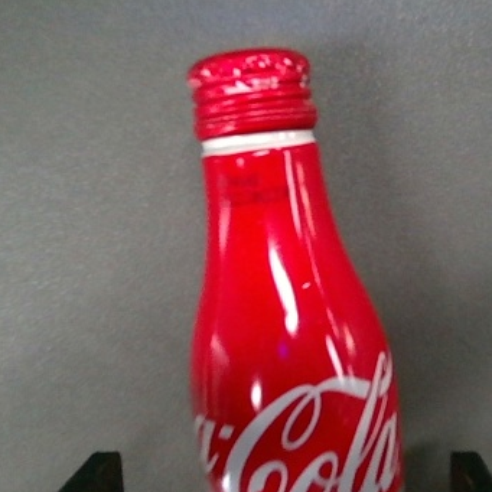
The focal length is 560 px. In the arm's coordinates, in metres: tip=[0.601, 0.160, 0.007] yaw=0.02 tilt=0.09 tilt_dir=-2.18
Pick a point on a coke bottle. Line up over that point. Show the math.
Coke bottle: at (290, 364)
Going straight down, the gripper lands at: (280, 463)
Gap right in the image ≈ 0.007 m
Gap up in the image ≈ 0.042 m
Image right, in the arm's axes = (cos(yaw), sin(yaw)) = (cos(0.02), sin(0.02)) = (1.000, 0.020)
Image up, in the arm's axes = (-sin(yaw), cos(yaw)) = (-0.020, 1.000)
Move = gap right × image right + gap up × image up = 0.007 × (1.000, 0.020) + 0.042 × (-0.020, 1.000) = (0.006, 0.042) m
Goal = tip + move = (0.601, 0.160) + (0.006, 0.042) = (0.607, 0.202) m
Length of the move = √(0.006² + 0.042²) = 0.042 m
Lined up before the move (within 0.02 m)? 0.042 ≥ 0.02, so no
